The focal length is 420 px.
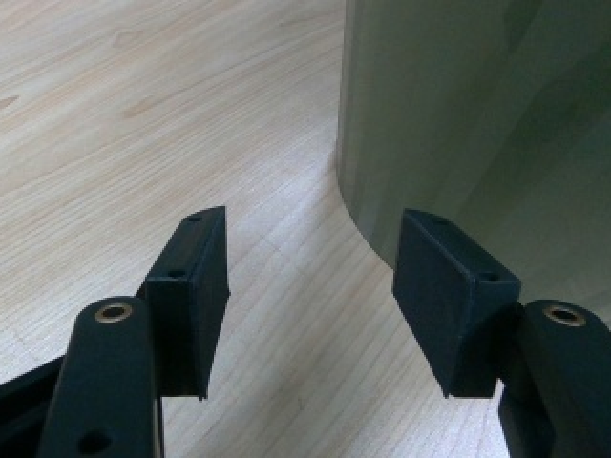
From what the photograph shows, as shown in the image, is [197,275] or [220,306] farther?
[220,306]

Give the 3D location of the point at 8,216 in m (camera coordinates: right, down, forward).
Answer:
(-0.134, -0.006, 0.176)

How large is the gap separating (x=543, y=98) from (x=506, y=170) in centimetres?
2.3

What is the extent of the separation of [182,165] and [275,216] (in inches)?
2.14

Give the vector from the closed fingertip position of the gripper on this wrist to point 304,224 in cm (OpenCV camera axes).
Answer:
(-0.2, -0.4, 7.4)

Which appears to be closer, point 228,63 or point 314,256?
point 314,256

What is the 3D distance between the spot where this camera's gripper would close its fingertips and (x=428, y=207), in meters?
0.038

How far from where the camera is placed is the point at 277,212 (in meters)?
0.188

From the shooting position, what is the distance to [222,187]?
7.61 inches

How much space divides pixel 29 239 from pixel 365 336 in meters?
0.148

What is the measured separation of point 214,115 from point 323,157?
6.3 cm

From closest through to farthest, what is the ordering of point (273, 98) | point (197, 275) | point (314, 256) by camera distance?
1. point (197, 275)
2. point (314, 256)
3. point (273, 98)

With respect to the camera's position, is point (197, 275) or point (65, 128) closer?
point (197, 275)

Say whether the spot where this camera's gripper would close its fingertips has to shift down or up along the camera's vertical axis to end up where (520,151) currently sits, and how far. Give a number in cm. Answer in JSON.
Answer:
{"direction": "up", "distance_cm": 2.1}

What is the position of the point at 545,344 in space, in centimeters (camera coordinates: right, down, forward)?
(3.6, 1.7, 6.5)

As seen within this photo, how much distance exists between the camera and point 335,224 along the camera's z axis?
0.188 m

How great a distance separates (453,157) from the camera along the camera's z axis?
11.3cm

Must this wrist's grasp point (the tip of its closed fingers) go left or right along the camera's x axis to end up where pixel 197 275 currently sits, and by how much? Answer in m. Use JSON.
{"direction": "left", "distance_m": 0.021}

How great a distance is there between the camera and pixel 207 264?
0.082 m

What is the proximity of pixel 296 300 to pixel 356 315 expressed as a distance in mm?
24

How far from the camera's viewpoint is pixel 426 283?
9.3cm

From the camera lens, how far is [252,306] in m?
0.165

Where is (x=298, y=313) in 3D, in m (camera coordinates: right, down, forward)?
(-0.003, 0.034, 0.165)

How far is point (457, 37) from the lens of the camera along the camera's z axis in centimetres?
9.7

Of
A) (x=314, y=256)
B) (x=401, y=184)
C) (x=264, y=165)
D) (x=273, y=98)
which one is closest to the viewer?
(x=401, y=184)

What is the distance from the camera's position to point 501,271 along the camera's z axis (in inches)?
3.05

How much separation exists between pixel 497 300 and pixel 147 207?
15.4 centimetres
